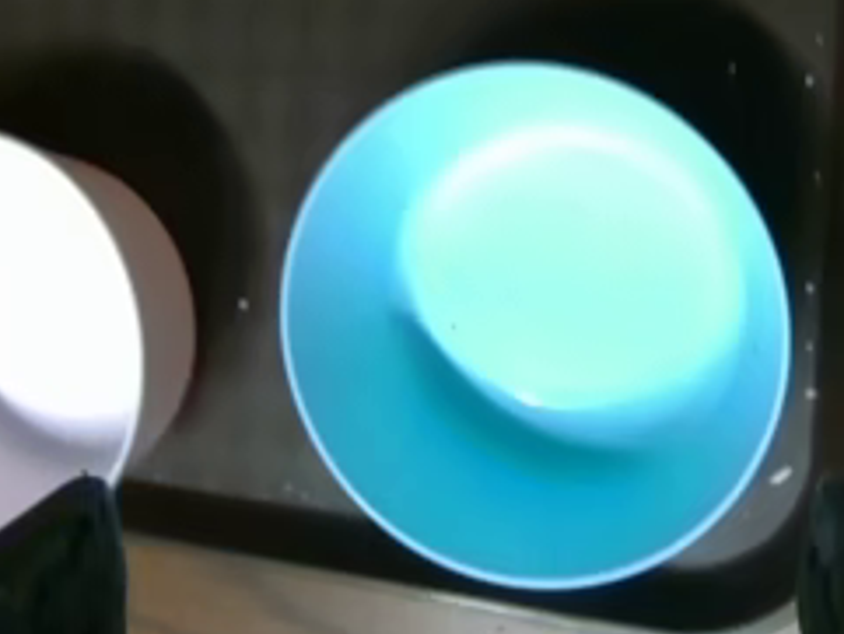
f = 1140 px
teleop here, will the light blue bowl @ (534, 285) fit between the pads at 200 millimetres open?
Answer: yep
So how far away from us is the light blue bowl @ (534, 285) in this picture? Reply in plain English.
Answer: The depth of the light blue bowl @ (534, 285) is 11.8 inches.
